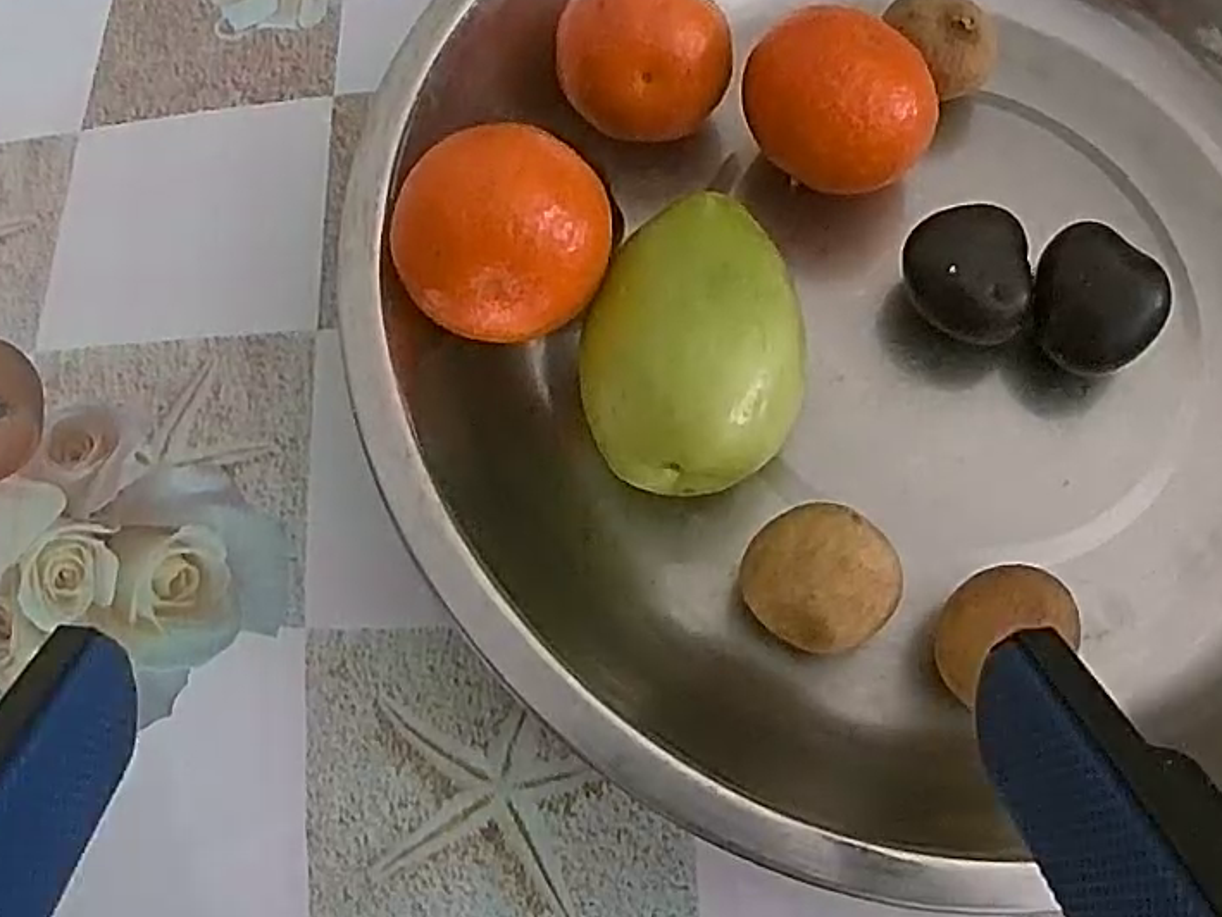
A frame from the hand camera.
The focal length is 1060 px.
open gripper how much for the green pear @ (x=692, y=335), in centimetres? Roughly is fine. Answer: 4 centimetres
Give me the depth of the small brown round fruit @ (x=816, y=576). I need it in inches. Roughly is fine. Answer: 6 inches
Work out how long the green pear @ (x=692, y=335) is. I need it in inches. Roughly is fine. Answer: 2 inches
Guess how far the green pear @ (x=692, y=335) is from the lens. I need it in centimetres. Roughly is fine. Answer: 17 centimetres
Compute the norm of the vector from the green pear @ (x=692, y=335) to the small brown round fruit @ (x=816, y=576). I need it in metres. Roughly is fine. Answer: 0.04 metres
